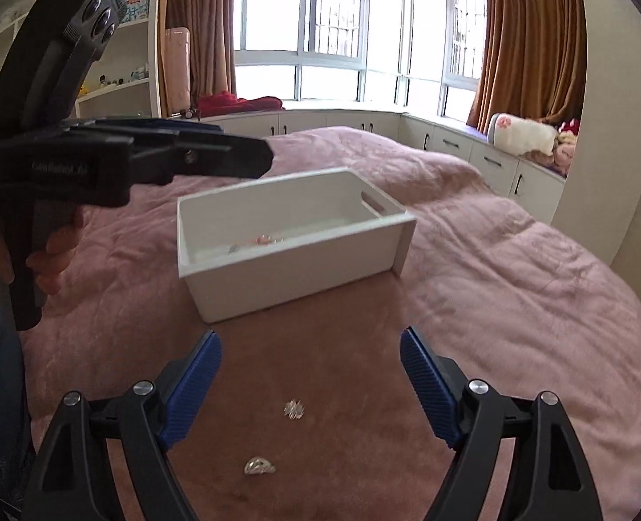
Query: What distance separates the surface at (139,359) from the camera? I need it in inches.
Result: 10.2 in
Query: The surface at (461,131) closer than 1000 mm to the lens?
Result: no
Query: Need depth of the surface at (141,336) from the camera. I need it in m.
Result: 0.281 m
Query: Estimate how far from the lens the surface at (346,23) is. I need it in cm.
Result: 189.1 cm
